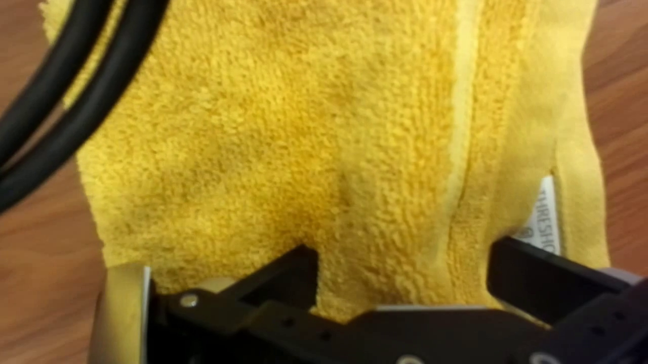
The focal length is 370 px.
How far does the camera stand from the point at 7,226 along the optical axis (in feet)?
0.44

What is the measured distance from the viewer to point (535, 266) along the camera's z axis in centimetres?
11.7

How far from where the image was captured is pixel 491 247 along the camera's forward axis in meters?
0.13

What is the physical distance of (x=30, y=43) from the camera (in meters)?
0.13

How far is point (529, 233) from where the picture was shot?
0.437 feet

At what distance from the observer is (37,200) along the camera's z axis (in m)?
0.14
